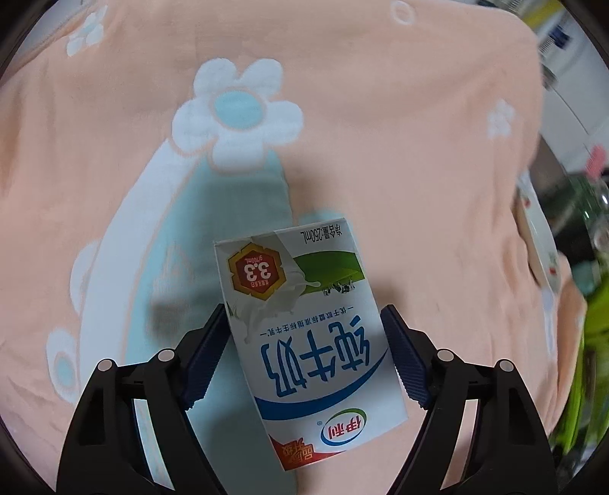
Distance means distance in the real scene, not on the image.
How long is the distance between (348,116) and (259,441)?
236mm

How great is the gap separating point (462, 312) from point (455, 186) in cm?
11.6

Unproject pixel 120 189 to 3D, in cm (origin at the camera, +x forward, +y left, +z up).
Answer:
(12.9, 13.6, 4.2)

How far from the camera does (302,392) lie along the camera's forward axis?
0.271 ft

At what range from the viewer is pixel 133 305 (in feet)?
0.358

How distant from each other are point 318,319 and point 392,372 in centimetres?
4.6

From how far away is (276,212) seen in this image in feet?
0.503

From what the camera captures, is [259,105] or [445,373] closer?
[445,373]

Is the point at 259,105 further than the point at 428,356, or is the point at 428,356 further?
the point at 259,105

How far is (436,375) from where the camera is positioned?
6.5 cm

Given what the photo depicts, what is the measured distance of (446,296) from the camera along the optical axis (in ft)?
0.526

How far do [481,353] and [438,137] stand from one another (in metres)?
0.198

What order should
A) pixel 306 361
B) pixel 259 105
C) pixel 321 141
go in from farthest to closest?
1. pixel 321 141
2. pixel 259 105
3. pixel 306 361

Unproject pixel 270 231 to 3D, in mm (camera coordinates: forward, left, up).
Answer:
(148, 23, 9)

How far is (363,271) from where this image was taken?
105 mm

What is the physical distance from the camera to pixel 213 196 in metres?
0.147

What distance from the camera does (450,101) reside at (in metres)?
0.149

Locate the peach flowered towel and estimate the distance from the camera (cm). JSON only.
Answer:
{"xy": [399, 152], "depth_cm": 18.0}
